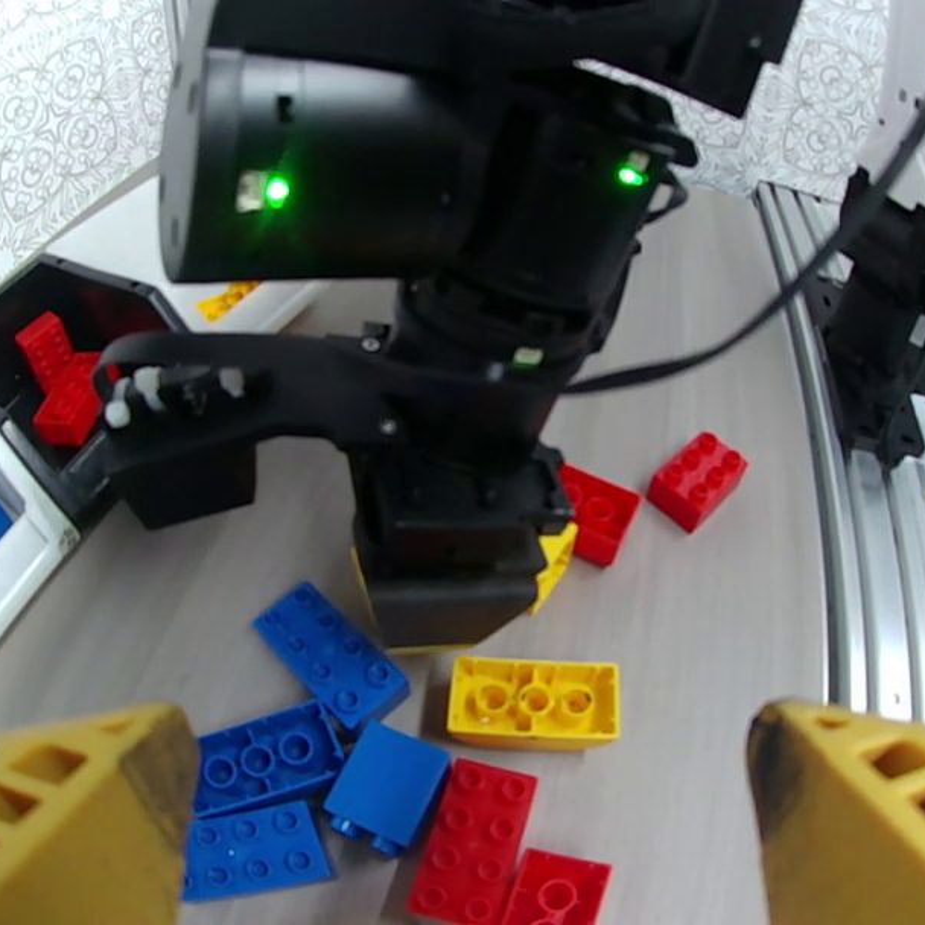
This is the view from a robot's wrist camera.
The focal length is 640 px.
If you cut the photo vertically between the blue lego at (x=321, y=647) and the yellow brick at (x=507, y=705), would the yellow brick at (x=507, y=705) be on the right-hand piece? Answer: yes
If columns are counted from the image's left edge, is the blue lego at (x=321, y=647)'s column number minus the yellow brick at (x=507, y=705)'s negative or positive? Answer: negative
